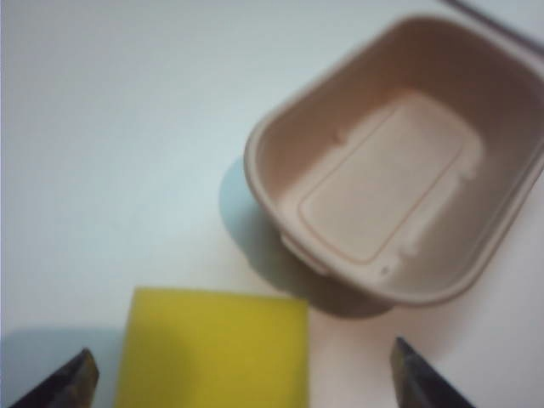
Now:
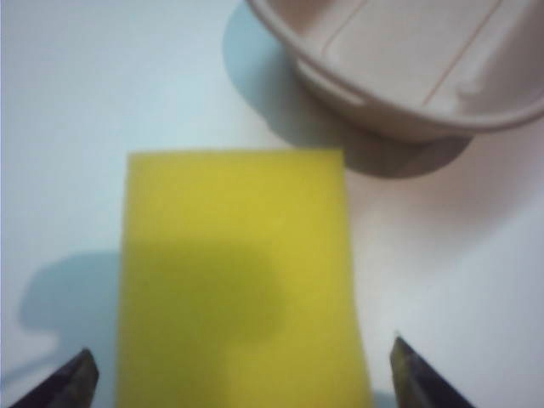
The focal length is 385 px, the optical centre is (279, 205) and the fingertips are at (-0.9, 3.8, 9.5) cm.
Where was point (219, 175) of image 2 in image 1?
[210, 311]
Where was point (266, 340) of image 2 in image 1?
out of view
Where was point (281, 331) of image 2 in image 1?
out of view
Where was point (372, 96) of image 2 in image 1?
[333, 270]
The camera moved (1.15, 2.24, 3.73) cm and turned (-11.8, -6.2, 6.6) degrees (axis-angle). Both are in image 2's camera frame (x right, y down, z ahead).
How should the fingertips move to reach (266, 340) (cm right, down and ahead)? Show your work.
Same point in image 1: out of view, so can't triangulate
Depth by eye ≈ 10.8 cm
Right of the camera = (x − centre x) × depth / focal length = (266 − 279) × 10.8 / 385 = -0.4 cm
Down from the camera = (y − centre y) × depth / focal length = (340 − 205) × 10.8 / 385 = 3.8 cm
From the fingertips = (right, down, depth) − fingertips = (-0.4, 3.8, 10.8) − (-0.9, 3.8, 9.5) = (0.5, 0.0, 1.3) cm
If I closed now, would that point be between the fingertips? maybe
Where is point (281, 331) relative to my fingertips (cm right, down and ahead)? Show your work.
Same point in image 1: out of view, so can't triangulate
Depth by eye ≈ 10.9 cm
Right of the camera = (x − centre x) × depth / focal length = (281 − 279) × 10.9 / 385 = 0.1 cm
Down from the camera = (y − centre y) × depth / focal length = (331 − 205) × 10.9 / 385 = 3.6 cm
From the fingertips = (right, down, depth) − fingertips = (0.1, 3.6, 10.9) − (-0.9, 3.8, 9.5) = (1.0, -0.2, 1.4) cm
If I closed now, would that point be between the fingertips? maybe
